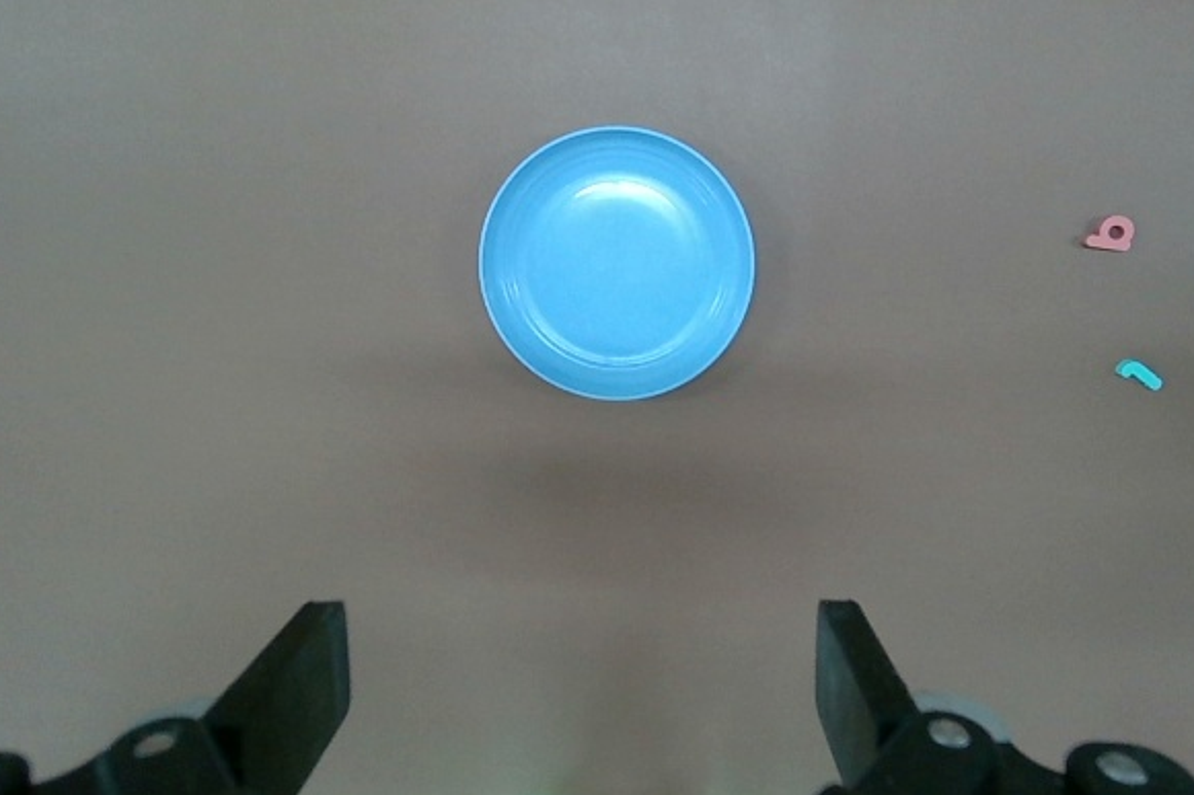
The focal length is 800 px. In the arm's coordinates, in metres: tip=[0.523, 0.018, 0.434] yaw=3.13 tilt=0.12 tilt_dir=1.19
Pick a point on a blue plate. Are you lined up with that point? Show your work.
Blue plate: pixel (617, 292)
Spot straight below the gripper: (646, 285)
Error right in the picture ≈ -0.021 m
Error up in the picture ≈ -0.005 m
Picture right, in the arm's axes = (cos(yaw), sin(yaw)) = (cos(3.13), sin(3.13)) = (-1.000, 0.012)
Picture up, in the arm's axes = (-sin(yaw), cos(yaw)) = (-0.012, -1.000)
Move = error right × picture right + error up × picture up = -0.021 × (-1.000, 0.012) + (-0.005) × (-0.012, -1.000) = (0.021, 0.005) m
Goal = tip + move = (0.523, 0.018) + (0.021, 0.005) = (0.544, 0.023) m
Length of the move = √(0.021² + 0.005²) = 0.022 m
Lined up (within 0.02 m)? 0.022 ≥ 0.02, so no
